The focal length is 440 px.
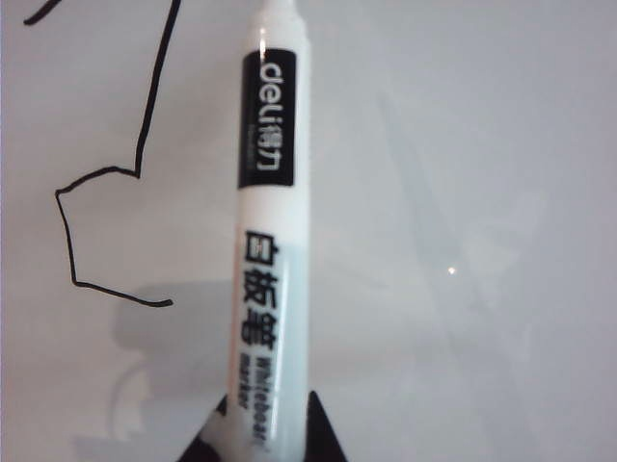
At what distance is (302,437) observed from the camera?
80 millimetres

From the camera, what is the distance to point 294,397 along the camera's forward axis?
3.24 inches

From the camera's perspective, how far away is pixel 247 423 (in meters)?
0.080
